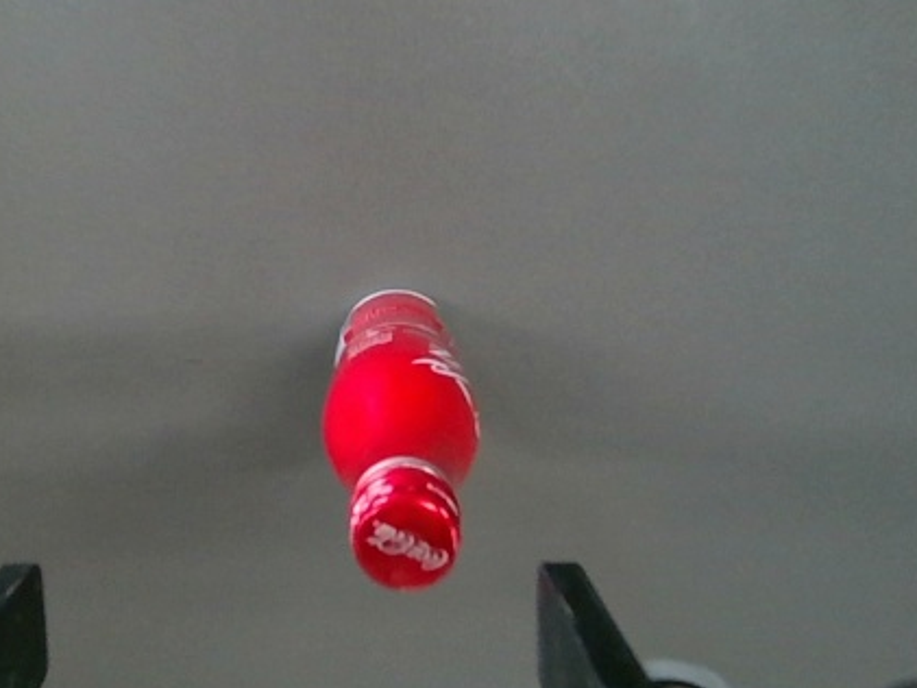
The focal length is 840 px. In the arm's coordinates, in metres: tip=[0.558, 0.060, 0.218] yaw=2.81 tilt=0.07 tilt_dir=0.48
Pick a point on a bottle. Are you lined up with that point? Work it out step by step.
Bottle: pixel (395, 421)
Where the gripper would land: (335, 332)
Offset right in the picture ≈ 0.022 m
Offset up in the picture ≈ 0.007 m (measured in the arm's xy plane; from this camera angle, the point appears below the landing spot)
Picture right, in the arm's axes = (cos(yaw), sin(yaw)) = (cos(2.81), sin(2.81)) = (-0.946, 0.326)
Picture up, in the arm's axes = (-sin(yaw), cos(yaw)) = (-0.326, -0.946)
Move = offset right × picture right + offset up × picture up = 0.022 × (-0.946, 0.326) + 0.007 × (-0.326, -0.946) = (-0.023, 0.001) m
New position = tip + move = (0.558, 0.060) + (-0.023, 0.001) = (0.535, 0.061) m
Length of the move = √((-0.023)² + 0.001²) = 0.023 m
Lined up (within 0.02 m)? 0.023 ≥ 0.02, so no
